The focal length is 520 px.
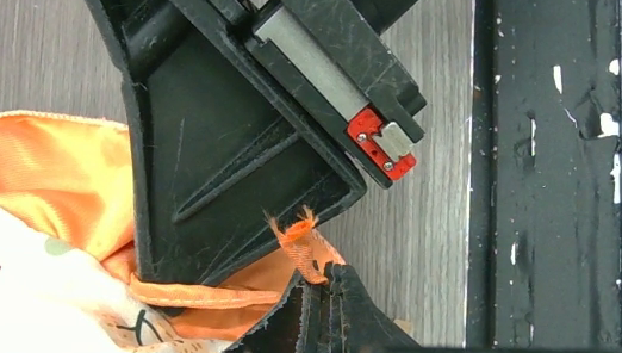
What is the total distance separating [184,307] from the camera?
158 millimetres

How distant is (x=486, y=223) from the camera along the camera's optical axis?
25.8 cm

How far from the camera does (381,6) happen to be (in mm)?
122

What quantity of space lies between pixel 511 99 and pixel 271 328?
0.213 meters

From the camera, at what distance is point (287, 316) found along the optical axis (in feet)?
0.326

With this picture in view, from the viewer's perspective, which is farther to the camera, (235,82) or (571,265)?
(571,265)

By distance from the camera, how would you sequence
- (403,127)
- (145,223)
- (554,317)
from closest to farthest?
(403,127) < (145,223) < (554,317)

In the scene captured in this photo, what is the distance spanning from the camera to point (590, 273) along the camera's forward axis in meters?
0.239

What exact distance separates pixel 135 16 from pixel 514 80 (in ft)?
0.672

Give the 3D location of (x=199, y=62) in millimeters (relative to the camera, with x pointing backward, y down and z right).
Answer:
(-129, -27, -27)

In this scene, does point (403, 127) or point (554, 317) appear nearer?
point (403, 127)

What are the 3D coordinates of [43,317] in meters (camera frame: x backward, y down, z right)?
(-0.136, 0.037, -0.070)

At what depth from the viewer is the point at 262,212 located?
151mm

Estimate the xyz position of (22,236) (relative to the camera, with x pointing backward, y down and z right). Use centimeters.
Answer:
(-16.4, 1.9, -9.0)

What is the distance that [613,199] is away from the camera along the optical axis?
24.2 centimetres

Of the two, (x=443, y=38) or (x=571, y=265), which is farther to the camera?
(x=443, y=38)

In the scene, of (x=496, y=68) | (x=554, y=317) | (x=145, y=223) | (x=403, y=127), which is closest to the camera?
(x=403, y=127)

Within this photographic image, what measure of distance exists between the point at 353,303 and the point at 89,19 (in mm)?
292

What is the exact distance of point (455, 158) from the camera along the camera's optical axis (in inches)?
10.45

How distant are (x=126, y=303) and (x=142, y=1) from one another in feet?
0.285

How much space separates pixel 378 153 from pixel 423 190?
150 mm

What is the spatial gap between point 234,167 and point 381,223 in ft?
0.464

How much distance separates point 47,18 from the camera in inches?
13.27
